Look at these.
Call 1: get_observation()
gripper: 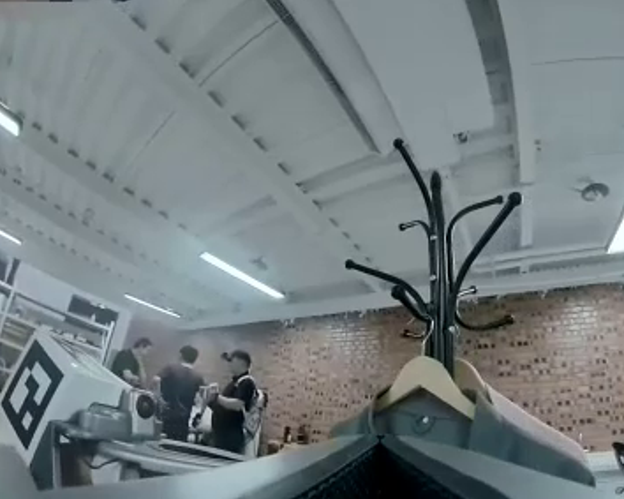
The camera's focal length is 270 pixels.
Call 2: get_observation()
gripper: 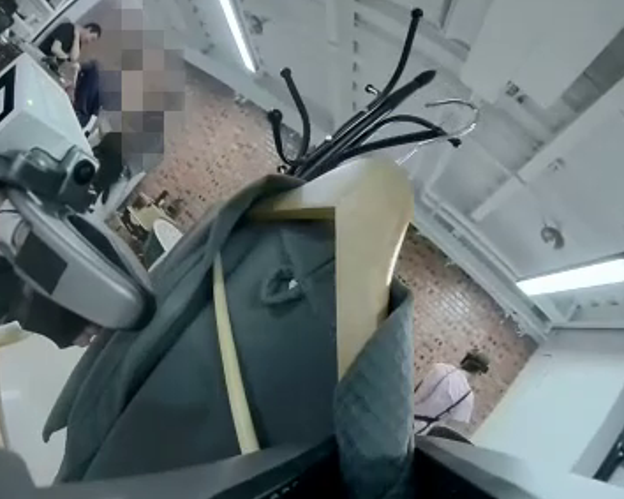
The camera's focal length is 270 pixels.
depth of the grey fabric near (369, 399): 0.08 m
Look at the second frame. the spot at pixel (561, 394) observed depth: 1.43 m
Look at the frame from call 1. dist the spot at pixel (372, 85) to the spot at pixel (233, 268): 2.41 m
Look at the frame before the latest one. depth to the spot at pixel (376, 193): 2.29 m
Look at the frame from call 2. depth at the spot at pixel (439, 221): 2.74 m
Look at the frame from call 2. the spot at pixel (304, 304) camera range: 0.13 m
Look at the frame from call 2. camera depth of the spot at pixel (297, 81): 3.26 m
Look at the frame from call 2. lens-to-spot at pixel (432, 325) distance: 2.52 m
